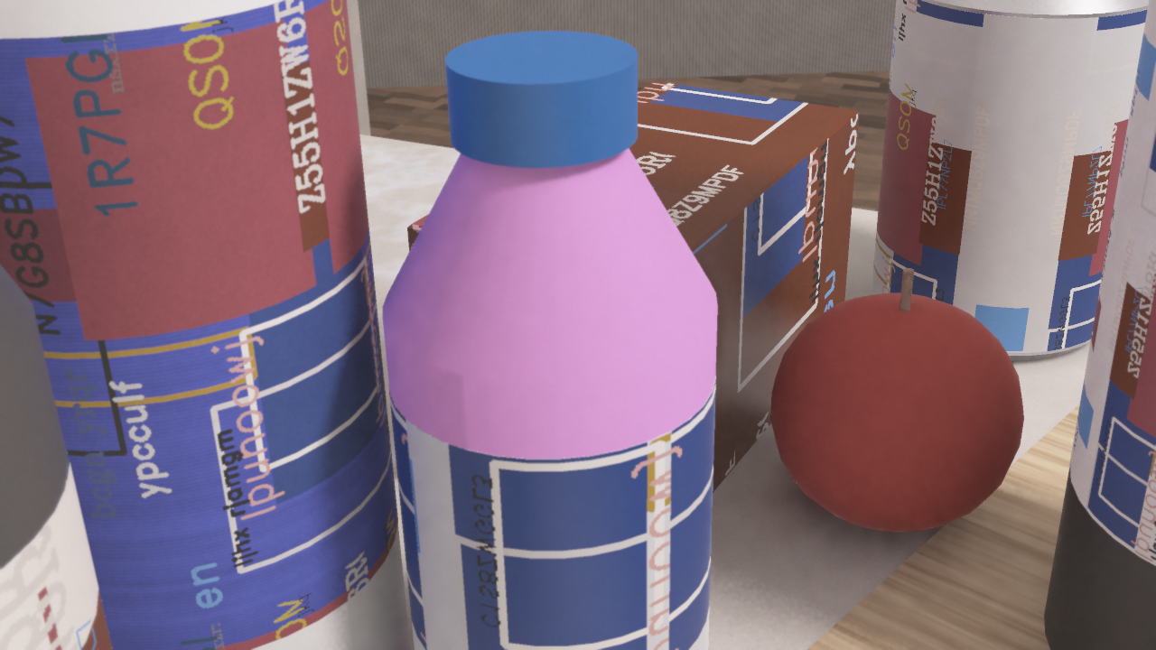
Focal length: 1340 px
Relative to the camera, the bottle near (552, 370) sits at a depth of 8.0 inches.
The camera is separated from the spot at pixel (402, 605) by 10.8 inches.
The camera sees the spot at pixel (343, 500) at a depth of 9.4 inches.
In this photo, of the spot at pixel (1123, 591) and the spot at pixel (908, 156), the more distant one is the spot at pixel (908, 156).
The camera depth at the spot at pixel (1114, 450) is 10.0 inches.
The spot at pixel (306, 63) appears at a camera distance of 8.1 inches.
The distance from the camera to the spot at pixel (314, 450) comes out to 9.0 inches.
